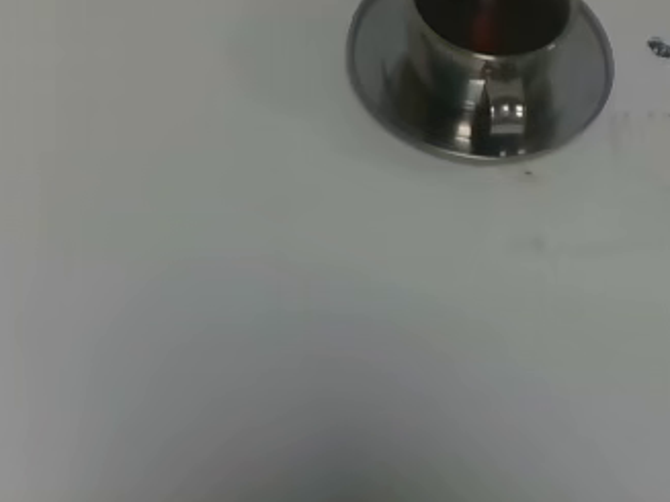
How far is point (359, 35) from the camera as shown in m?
0.447

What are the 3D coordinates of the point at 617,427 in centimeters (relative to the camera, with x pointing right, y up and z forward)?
(8.6, -5.4, 37.4)

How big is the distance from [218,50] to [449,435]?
167 mm

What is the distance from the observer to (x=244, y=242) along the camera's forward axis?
405mm

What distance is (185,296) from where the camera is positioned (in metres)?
0.394

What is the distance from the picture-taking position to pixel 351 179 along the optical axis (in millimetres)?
420

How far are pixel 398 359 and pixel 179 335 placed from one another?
2.68 inches

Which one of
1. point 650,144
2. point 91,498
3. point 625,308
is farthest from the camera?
point 650,144

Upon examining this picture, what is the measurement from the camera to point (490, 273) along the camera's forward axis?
402 millimetres

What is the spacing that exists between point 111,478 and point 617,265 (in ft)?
0.570

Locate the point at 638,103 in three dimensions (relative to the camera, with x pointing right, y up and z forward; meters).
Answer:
(0.109, 0.053, 0.441)

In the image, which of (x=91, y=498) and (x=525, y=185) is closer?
(x=91, y=498)

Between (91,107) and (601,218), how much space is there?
178mm

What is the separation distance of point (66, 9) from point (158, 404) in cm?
16.3

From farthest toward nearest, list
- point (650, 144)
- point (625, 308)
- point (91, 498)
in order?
point (650, 144) > point (625, 308) > point (91, 498)

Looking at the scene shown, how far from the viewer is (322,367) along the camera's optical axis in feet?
1.253

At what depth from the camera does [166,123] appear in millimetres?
430

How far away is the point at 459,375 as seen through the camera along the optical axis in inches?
15.02

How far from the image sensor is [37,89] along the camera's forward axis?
1.431 feet

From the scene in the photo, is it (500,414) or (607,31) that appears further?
(607,31)

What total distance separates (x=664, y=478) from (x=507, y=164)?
12.0cm

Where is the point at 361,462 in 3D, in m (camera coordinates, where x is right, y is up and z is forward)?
(0.008, -0.062, 0.366)
